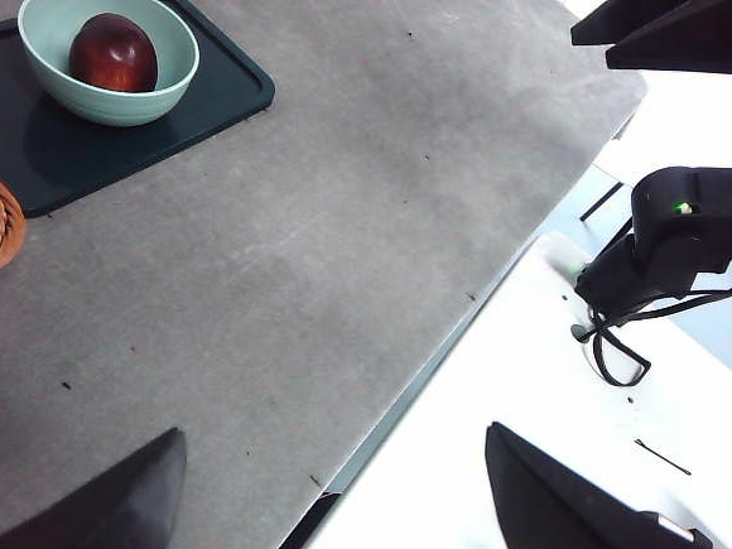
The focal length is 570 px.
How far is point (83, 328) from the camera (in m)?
0.355
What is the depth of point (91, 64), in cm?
40.2
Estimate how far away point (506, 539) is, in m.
0.110
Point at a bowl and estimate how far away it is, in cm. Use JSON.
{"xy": [178, 70], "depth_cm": 44.7}
